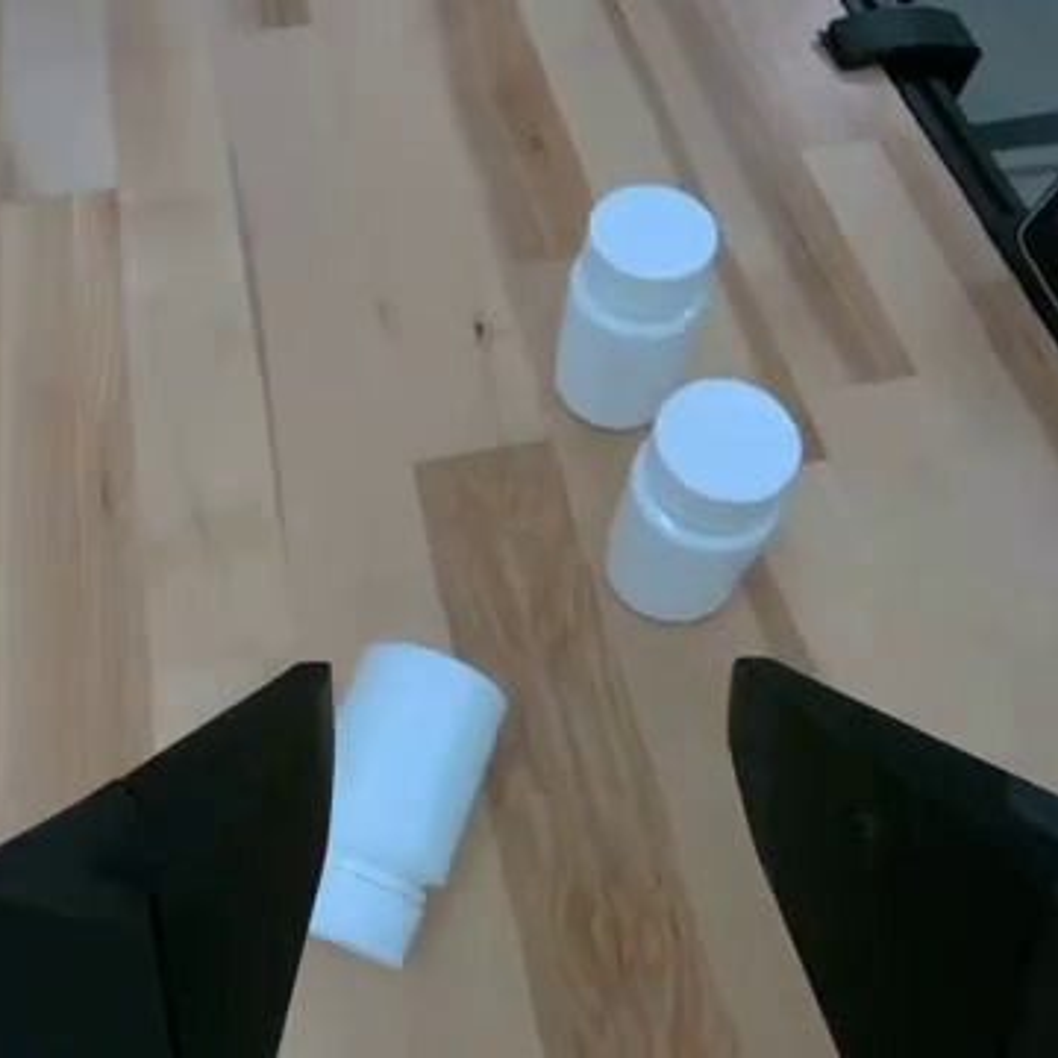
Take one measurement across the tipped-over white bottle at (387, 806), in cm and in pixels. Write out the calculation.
Real size ≈ 6.9 cm
Opposite edges: (336, 944), (444, 657)
Apparent size = √((444 - 336)² + (944 - 657)²) = 307 px
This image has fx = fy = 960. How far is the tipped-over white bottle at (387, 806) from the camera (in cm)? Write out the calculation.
Distance = focal length × real size / apparent size = 960 × 6.9 / 307 = 21.6 cm
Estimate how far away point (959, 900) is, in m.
0.066
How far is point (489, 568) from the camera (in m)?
0.291
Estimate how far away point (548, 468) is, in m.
0.307
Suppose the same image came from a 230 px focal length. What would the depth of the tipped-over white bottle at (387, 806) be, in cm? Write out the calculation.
Distance = focal length × real size / apparent size = 230 × 6.9 / 307 = 5.2 cm
